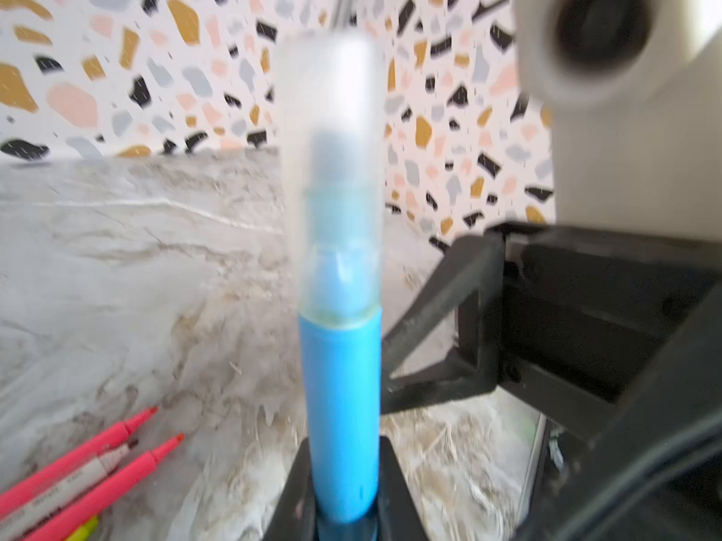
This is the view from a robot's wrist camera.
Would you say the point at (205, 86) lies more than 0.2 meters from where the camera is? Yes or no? Yes
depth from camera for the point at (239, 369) Around 0.317 meters
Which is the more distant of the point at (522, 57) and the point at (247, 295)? The point at (247, 295)
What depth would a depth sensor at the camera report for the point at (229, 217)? Around 0.483 meters
